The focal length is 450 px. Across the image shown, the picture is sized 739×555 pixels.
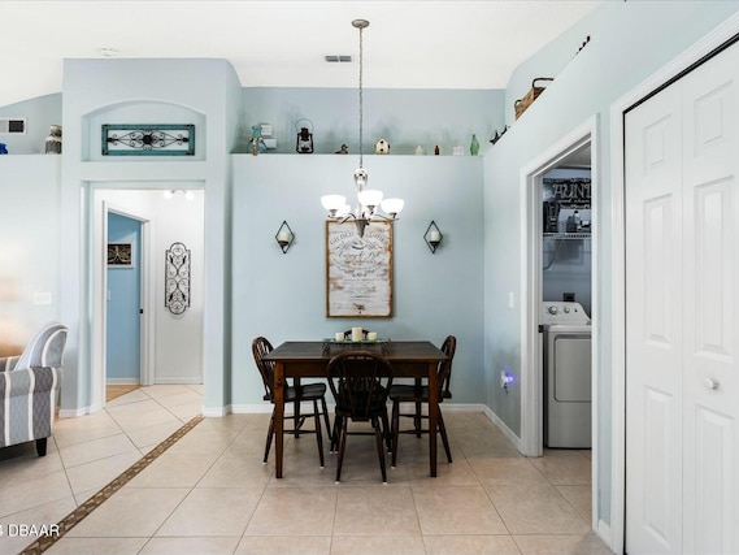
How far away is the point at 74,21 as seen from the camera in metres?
3.70

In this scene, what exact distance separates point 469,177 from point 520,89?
0.99 m

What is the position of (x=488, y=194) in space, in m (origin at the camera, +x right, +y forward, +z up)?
(1.17, 4.37, 0.81)

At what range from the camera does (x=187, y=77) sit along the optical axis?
437 centimetres

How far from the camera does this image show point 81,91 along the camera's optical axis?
14.3ft

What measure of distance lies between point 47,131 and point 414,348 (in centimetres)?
454

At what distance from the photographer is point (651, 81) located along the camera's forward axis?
1859 mm

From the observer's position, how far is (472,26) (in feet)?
12.4

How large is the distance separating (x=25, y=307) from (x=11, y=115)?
210 centimetres

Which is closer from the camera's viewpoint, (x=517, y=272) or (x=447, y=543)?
(x=447, y=543)

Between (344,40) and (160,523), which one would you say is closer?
(160,523)

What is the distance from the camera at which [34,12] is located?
11.6ft

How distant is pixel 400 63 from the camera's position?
4393 mm

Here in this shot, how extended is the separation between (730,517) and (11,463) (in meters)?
4.21

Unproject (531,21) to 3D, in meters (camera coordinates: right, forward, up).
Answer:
(1.33, 3.64, 2.09)

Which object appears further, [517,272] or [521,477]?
[517,272]

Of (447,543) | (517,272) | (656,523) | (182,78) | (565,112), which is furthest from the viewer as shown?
(182,78)

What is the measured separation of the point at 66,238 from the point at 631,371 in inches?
190

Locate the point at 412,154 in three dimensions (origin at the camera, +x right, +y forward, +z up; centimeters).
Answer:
(47, 492, 136)

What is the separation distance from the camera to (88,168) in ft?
14.4

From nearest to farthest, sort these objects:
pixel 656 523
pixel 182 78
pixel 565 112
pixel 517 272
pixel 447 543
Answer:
pixel 656 523
pixel 447 543
pixel 565 112
pixel 517 272
pixel 182 78

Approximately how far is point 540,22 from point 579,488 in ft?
11.6

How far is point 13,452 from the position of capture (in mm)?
3440
